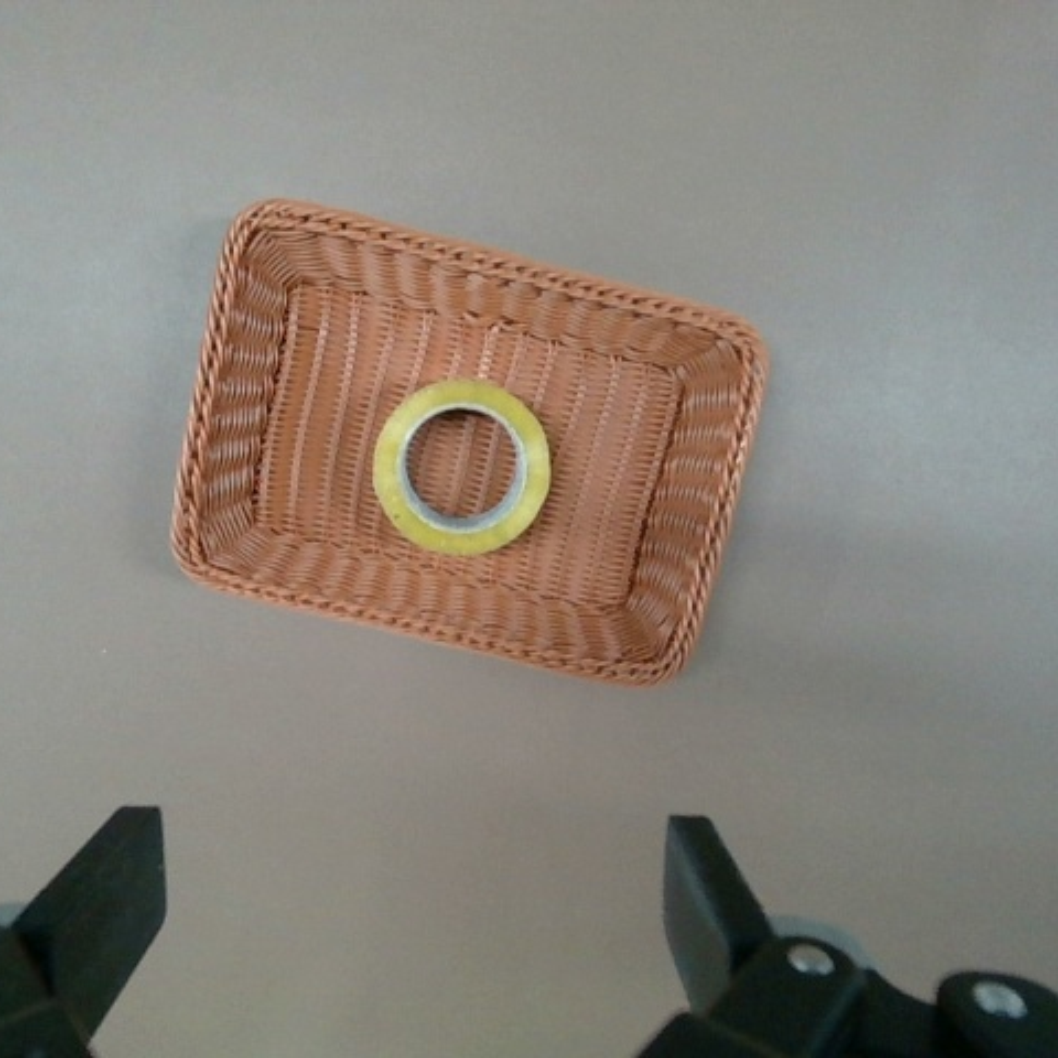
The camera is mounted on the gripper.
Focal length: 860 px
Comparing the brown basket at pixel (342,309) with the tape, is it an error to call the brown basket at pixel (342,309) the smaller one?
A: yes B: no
A
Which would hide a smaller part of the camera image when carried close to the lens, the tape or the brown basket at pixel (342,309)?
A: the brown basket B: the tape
B
